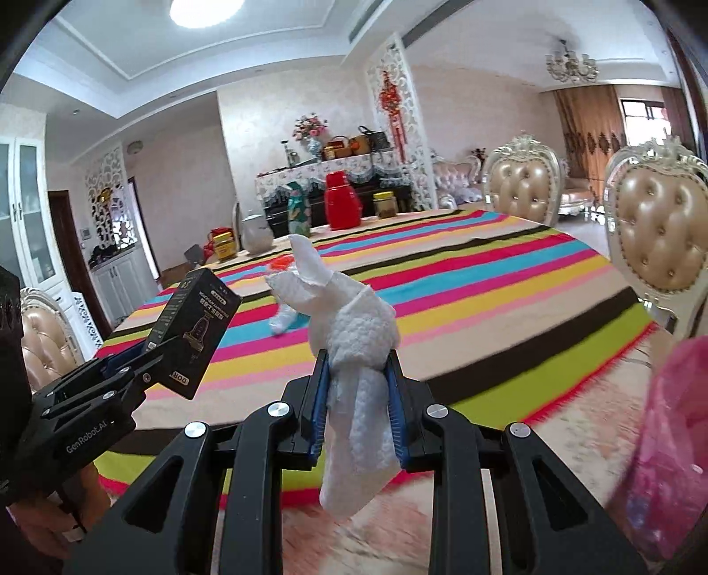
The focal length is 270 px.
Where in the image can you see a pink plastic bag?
[668,447]

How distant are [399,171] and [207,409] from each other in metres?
3.051

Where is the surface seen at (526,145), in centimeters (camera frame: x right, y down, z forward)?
(86.7, -75.0, 104.8)

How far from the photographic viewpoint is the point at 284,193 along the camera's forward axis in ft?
8.468

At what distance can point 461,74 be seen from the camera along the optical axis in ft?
9.670

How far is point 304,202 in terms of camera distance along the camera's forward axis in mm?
1034

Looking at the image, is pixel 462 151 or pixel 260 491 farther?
pixel 462 151

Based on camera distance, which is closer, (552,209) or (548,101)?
(552,209)

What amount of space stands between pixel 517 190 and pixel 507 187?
69 mm

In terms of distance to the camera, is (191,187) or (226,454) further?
(191,187)

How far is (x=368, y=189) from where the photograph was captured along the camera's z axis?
277.7 centimetres

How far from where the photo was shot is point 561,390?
0.186 m

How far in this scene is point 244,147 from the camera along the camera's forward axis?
258.5 cm

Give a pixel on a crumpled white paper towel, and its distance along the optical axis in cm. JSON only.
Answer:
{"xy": [350, 327], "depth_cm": 11.4}

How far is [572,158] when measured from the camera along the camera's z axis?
141.73 inches

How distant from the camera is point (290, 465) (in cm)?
6.5

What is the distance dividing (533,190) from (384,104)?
90.29 inches

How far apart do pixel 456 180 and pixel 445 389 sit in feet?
11.663

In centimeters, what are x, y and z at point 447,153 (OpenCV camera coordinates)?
(126.4, -193.2, 330.7)
